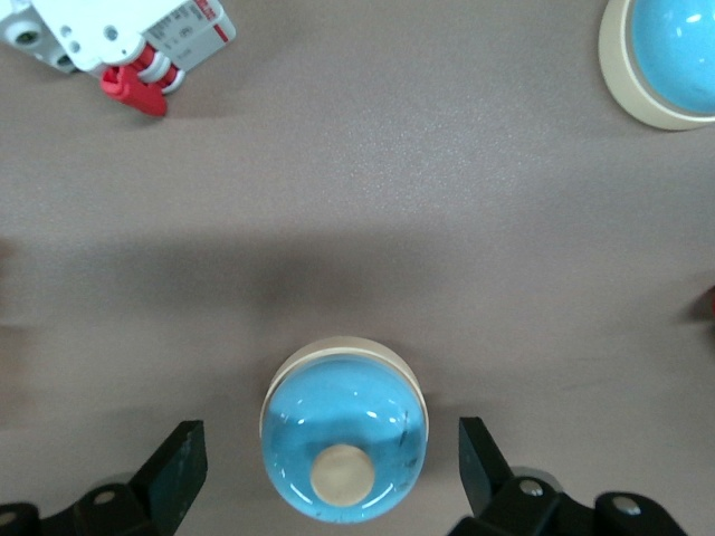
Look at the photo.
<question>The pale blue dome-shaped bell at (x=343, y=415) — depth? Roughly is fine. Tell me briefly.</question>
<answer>Approximately 14 centimeters.</answer>
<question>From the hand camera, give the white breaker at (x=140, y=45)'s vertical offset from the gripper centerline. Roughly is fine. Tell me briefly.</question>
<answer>Roughly 13 centimeters up.</answer>
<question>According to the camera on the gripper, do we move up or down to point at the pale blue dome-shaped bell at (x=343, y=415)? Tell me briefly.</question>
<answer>I'd say up.</answer>
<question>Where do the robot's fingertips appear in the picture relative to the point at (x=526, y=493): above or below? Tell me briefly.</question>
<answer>The robot's fingertips appear above the point at (x=526, y=493) in the picture.</answer>
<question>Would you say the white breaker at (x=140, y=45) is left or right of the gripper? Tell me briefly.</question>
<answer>Left, I think.</answer>
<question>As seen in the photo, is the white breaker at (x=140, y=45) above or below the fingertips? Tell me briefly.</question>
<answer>In the photo, the white breaker at (x=140, y=45) is above the fingertips.</answer>
